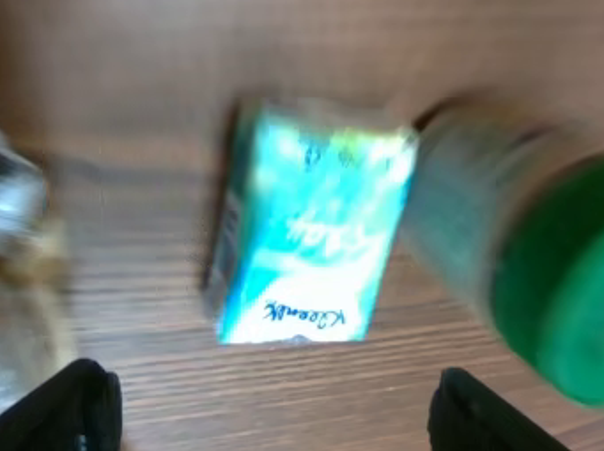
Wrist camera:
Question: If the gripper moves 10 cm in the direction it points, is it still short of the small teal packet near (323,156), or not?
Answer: no

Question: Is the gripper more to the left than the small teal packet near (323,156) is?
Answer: yes

